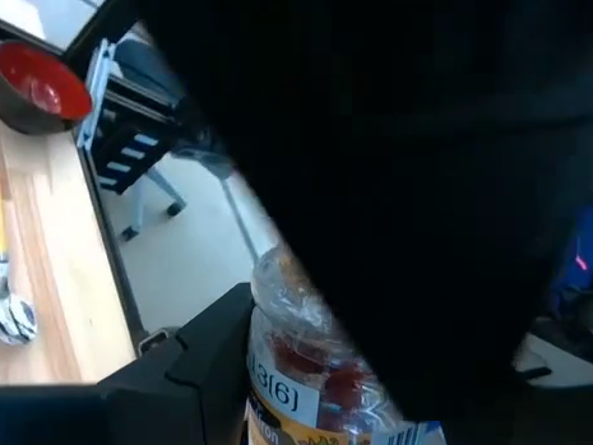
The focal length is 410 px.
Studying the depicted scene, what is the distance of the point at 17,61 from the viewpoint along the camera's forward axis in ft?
1.595

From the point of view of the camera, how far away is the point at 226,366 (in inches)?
2.92

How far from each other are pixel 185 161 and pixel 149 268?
89.5cm

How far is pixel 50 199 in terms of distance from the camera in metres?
0.475

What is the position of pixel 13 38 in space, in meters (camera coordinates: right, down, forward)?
(-0.384, -0.249, 0.554)

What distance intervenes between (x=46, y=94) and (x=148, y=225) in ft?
4.543

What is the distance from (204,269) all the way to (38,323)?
1.625 m

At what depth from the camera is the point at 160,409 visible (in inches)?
1.86

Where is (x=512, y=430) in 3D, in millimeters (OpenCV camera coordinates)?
(32, 31, 61)

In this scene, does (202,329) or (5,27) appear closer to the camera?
(202,329)

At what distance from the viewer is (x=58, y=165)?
51.4 centimetres

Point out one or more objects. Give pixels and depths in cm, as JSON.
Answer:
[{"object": "printed label", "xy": [279, 401], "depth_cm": 7.6}]

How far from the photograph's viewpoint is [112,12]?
54.6 centimetres

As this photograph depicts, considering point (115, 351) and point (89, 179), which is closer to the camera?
point (115, 351)

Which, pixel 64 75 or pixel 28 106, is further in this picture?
pixel 64 75

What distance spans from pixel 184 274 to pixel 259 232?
34.33 inches

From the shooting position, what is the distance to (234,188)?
272.9 cm

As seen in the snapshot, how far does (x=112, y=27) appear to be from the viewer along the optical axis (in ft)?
1.841
